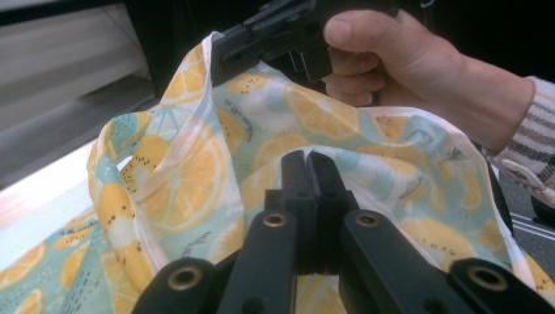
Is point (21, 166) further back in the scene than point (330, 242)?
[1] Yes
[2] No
[1]
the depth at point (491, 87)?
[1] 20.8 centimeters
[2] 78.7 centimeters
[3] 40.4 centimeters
[1]
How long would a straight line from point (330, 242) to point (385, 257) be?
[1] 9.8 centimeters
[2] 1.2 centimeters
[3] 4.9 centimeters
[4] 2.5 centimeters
[4]
